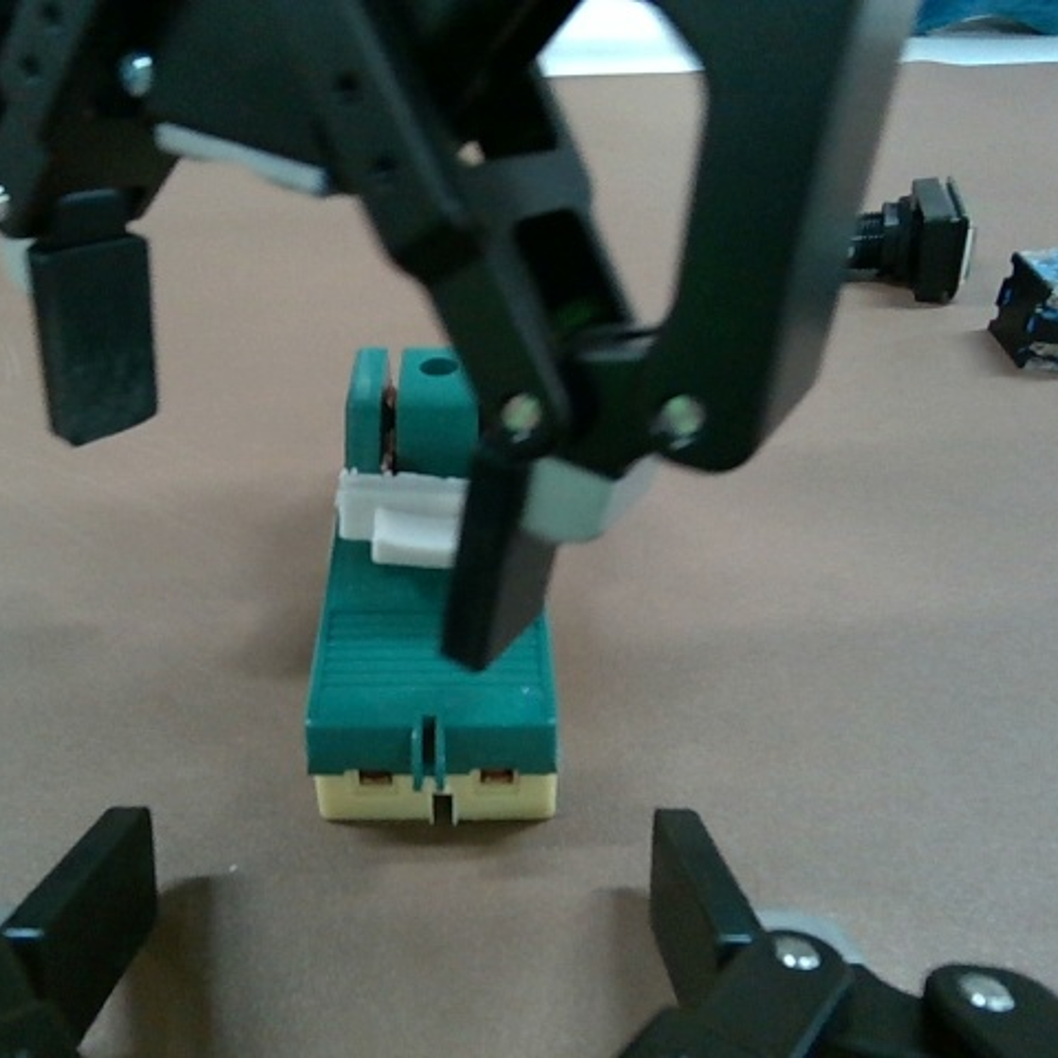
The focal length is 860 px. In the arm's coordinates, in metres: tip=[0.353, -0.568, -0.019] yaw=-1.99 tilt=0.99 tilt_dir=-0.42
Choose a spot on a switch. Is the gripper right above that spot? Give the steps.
Switch: pixel (433, 684)
Where the gripper would land: (402, 861)
Error right in the image ≈ 0.007 m
Error up in the image ≈ 0.009 m
Image right, in the arm's axes = (cos(yaw), sin(yaw)) = (cos(-1.99), sin(-1.99)) = (-0.407, -0.913)
Image up, in the arm's axes = (-sin(yaw), cos(yaw)) = (0.913, -0.407)
Move = error right · image right + error up · image up = 0.007 · (-0.407, -0.913) + 0.009 · (0.913, -0.407) = (0.005, -0.010) m
Goal = tip + move = (0.353, -0.568) + (0.005, -0.010) = (0.358, -0.578) m
Length of the move = √(0.005² + (-0.010)²) = 0.011 m
Lined up (within 0.02 m)? 0.011 < 0.02, so yes
